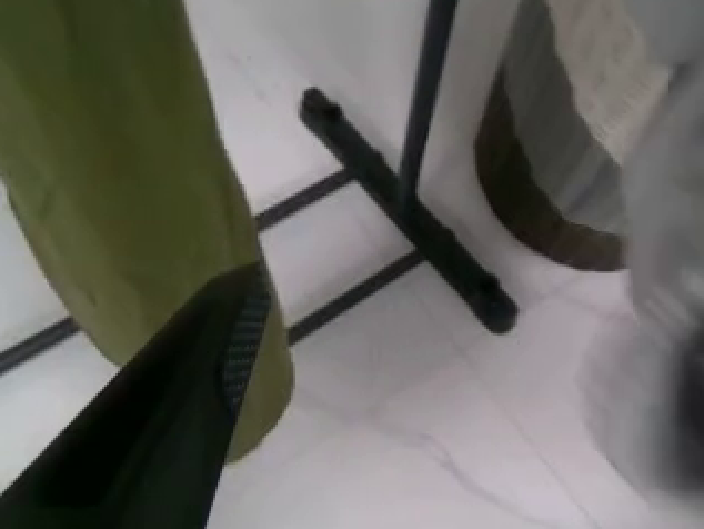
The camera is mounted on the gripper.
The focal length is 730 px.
<question>What's the range from the camera to the spot at pixel [525, 323]? Answer in millimetres. Reply in plain English.</question>
<answer>About 855 mm.</answer>
<question>How much distance separates the camera from the spot at pixel [352, 123]? Answer in millimetres. Reply in plain English.</question>
<answer>Its depth is about 981 mm.</answer>
<question>Next, the distance between the spot at pixel [554, 38] and the spot at pixel [538, 136]. Answer in millimetres. Reply in plain English.</question>
<answer>approx 111 mm</answer>
<question>Please determine whether the spot at pixel [538, 136] is closer to the camera than the spot at pixel [456, 87]. Reply YES or NO.</question>
<answer>YES</answer>
<question>Give the depth of the spot at pixel [554, 38] relative to the camera. Answer in millimetres. Reply in plain English.</question>
<answer>Estimated at 639 mm.</answer>
